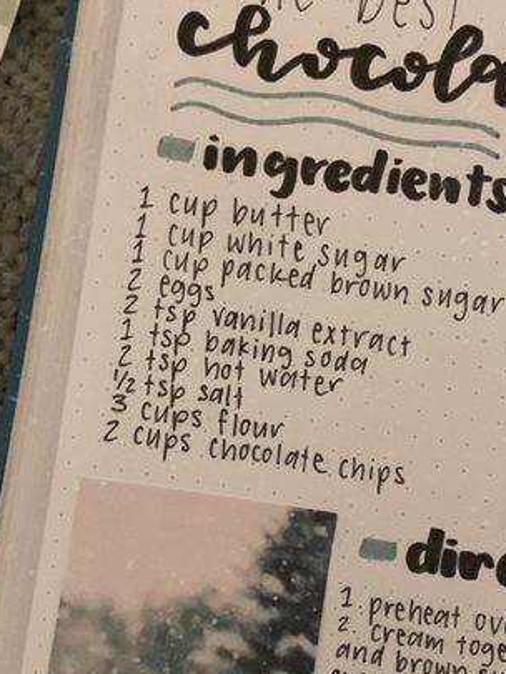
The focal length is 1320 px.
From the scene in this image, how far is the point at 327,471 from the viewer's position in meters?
0.39

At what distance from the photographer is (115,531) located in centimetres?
39

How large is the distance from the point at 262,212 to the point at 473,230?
0.21 ft

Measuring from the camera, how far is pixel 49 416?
399 mm

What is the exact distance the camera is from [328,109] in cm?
40

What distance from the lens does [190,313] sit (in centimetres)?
40

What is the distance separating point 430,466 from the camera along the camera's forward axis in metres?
0.39

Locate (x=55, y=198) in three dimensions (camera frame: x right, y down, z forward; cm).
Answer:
(-6, -4, 41)

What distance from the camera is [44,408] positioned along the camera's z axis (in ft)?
1.31

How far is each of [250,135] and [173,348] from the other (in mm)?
68

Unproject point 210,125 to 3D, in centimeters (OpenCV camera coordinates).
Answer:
(-1, -6, 40)

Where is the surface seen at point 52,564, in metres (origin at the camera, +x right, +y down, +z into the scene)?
(-0.06, 0.07, 0.39)

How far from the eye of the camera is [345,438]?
39cm

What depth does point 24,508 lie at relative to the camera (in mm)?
397

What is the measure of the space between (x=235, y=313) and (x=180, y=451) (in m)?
0.04

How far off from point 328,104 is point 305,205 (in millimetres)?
32

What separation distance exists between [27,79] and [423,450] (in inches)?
7.0

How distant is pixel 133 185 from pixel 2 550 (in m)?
0.12
